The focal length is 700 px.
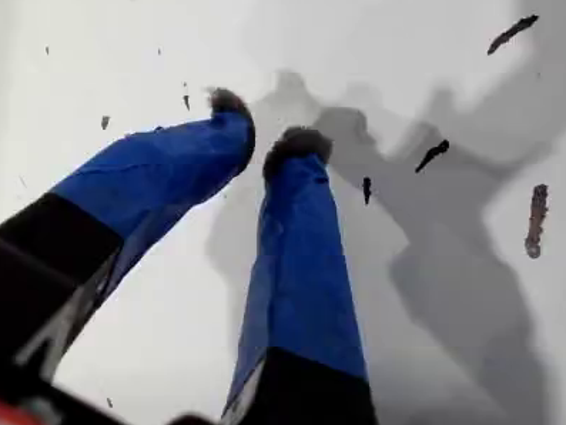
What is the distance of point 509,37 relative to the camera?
0.539ft

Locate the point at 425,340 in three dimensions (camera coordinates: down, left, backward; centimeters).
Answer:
(3.5, -3.9, -19.3)

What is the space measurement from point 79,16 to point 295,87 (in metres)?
0.078

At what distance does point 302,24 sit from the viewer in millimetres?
187

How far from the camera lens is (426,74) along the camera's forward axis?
0.575ft

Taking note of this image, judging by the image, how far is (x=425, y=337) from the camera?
19.3cm

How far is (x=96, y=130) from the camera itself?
0.749 ft

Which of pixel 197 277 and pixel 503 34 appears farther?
pixel 197 277

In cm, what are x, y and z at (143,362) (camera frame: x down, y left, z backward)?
(5.3, 4.9, -24.4)

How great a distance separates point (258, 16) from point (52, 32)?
0.251 ft

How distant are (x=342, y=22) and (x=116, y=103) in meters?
0.081

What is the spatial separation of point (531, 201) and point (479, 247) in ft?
0.057

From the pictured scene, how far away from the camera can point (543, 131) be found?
0.545ft

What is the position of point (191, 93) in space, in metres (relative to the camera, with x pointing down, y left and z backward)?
(-0.036, 0.027, -0.208)

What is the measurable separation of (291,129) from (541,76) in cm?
6.6

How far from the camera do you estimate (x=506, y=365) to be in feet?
0.606

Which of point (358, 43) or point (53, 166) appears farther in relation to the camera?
point (53, 166)

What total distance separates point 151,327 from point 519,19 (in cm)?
15.0

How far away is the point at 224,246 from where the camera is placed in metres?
0.216

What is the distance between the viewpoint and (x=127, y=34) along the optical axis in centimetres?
21.3
